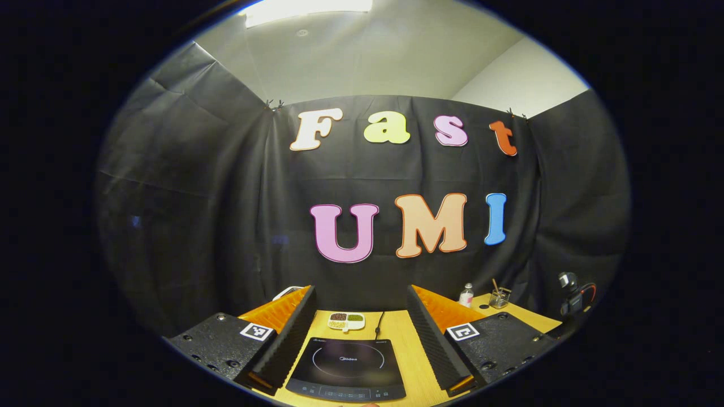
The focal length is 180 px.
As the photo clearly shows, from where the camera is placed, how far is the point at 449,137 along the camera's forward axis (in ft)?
2.63

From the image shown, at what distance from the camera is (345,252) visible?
2.500ft

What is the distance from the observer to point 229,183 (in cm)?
64.0

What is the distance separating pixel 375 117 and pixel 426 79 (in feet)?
5.21

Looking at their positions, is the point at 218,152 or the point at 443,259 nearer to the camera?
the point at 218,152

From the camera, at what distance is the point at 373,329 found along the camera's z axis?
0.56m

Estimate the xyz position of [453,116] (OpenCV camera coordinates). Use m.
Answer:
(0.525, -0.578, 0.816)

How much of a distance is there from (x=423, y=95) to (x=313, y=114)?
177.1 cm

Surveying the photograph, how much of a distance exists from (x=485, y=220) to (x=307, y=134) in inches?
41.16

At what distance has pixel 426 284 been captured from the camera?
0.73 meters

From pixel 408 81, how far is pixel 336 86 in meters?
0.89

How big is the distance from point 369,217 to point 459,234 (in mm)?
421

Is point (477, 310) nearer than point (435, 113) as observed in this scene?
Yes

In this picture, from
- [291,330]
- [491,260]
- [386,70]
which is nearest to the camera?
[291,330]

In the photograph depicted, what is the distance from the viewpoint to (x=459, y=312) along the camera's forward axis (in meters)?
0.09

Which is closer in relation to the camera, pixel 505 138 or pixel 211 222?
pixel 211 222

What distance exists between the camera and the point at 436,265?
2.406ft

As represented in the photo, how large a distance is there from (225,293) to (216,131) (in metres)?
0.77

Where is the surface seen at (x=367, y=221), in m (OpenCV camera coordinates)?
(0.026, 0.075, 0.760)

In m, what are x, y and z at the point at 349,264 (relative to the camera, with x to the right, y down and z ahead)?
(-0.052, 0.292, 0.753)

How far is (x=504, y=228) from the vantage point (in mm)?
721

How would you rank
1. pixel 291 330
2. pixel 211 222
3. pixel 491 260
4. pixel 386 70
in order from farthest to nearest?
pixel 386 70 → pixel 491 260 → pixel 211 222 → pixel 291 330

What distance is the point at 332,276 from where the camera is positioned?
756mm
